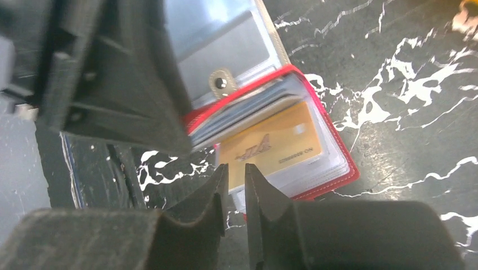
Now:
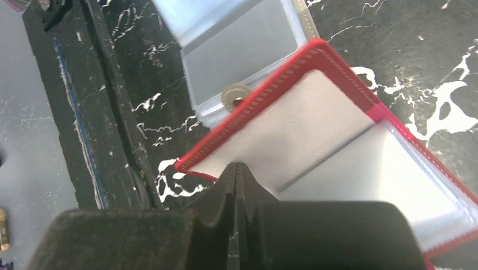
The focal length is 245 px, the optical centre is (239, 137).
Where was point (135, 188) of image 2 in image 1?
[114, 180]
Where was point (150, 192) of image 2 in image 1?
[128, 185]
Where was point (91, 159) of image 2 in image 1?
[69, 153]
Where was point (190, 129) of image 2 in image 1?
hidden
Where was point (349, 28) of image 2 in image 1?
[305, 46]
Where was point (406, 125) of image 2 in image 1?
[344, 118]
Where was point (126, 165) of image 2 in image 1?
[108, 158]
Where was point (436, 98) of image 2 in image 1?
[363, 98]
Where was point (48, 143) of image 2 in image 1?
[21, 139]
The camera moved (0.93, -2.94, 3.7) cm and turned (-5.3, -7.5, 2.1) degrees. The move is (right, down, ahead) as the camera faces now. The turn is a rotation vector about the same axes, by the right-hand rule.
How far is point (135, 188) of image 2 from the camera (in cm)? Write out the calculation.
In image 1: (114, 180)
Lens distortion: small
Without the rotation = (114, 180) rotated by (5.3, 7.5, -2.1) degrees = (154, 159)
Parallax in y = 159 - 188 = -29 px
Pixels from centre = 159 - 137 = 22 px
Depth = (focal length × move down - pixels from centre × move ahead) / parallax = (245 × (-2.94) - 22 × 3.7) / (-29) = (-720.3 - 81.4) / (-29) = -801.7 / (-29) = 27.6 cm
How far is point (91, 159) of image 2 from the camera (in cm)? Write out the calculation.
In image 1: (69, 153)
Lens distortion: small
Without the rotation = (69, 153) rotated by (5.3, 7.5, -2.1) degrees = (113, 135)
Parallax in y = 135 - 159 = -24 px
Pixels from centre = 135 - 137 = -2 px
Depth = (focal length × move down - pixels from centre × move ahead) / parallax = (245 × (-2.94) - (-2) × 3.7) / (-24) = (-720.3 - (-7.4)) / (-24) = -712.9 / (-24) = 29.7 cm
